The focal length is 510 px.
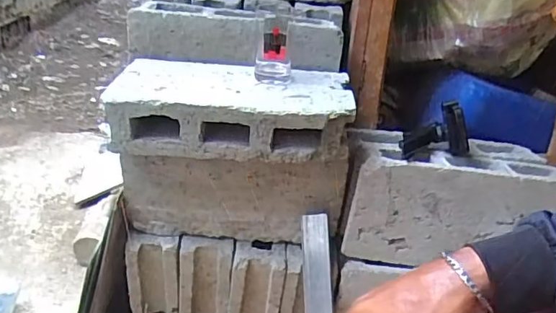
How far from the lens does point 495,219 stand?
0.89m

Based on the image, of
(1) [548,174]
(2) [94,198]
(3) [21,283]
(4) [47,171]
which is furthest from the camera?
(4) [47,171]

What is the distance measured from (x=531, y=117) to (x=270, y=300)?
26.01 inches

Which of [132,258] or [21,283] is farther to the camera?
[21,283]

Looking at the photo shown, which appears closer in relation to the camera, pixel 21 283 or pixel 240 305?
pixel 240 305

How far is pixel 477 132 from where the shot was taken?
106.3cm

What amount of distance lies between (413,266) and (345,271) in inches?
4.88

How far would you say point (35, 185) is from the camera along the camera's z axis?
1843 millimetres

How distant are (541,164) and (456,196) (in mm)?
210

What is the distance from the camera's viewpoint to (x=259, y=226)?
3.142ft

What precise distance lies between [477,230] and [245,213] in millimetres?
415

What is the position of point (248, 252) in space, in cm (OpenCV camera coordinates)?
(-5.5, 17.5, 92.9)

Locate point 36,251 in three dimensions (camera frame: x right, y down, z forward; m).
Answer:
(-0.719, 0.282, 1.511)

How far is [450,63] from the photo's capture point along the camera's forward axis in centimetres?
109.3

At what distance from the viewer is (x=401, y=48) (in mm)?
1123

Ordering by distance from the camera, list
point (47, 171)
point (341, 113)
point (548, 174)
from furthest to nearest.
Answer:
point (47, 171) > point (548, 174) > point (341, 113)

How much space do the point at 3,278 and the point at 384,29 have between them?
1.19 m

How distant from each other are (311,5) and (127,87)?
1.438 feet

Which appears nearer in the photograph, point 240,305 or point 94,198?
point 240,305

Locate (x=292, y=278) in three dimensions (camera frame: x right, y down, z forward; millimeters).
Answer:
(26, 222, 921)

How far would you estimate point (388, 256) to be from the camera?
0.91 metres

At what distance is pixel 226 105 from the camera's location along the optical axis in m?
0.79

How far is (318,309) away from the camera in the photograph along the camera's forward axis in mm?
894
